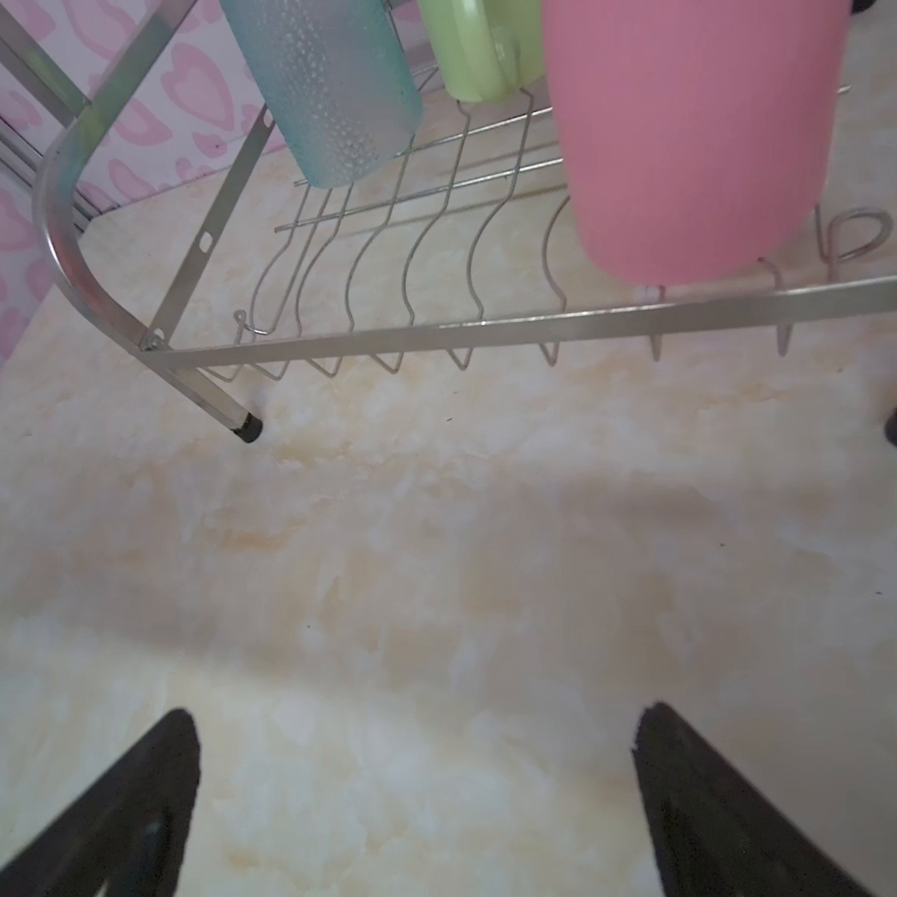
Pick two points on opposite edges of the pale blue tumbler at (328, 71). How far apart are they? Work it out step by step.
True size ≈ 7.4 cm
Edges: (265, 101), (397, 39)
Size in the image = √((397 - 265)² + (101 - 39)²) = 146 px
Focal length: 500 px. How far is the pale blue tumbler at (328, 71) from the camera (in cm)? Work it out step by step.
Depth = focal length × true size / size in the image = 500 × 7.4 / 146 = 25.3 cm
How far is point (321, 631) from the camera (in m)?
0.235
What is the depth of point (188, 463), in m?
0.332
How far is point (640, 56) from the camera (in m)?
0.119
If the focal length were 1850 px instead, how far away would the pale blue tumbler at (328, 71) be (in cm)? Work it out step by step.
Depth = focal length × true size / size in the image = 1850 × 7.4 / 146 = 93.8 cm
